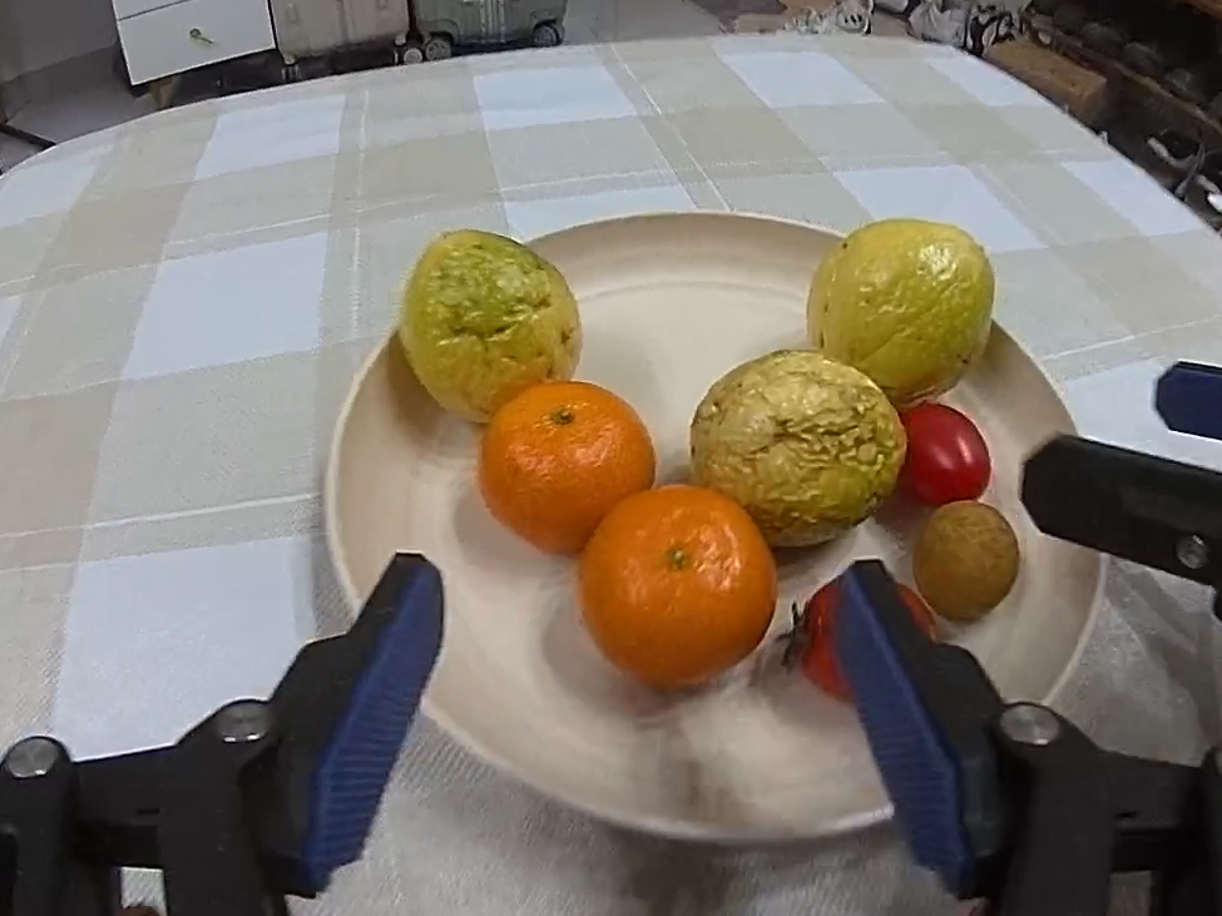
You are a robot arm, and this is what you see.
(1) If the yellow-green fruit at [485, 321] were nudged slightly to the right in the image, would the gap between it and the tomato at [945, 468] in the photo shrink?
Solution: yes
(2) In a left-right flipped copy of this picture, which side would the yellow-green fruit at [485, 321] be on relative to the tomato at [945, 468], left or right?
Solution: right
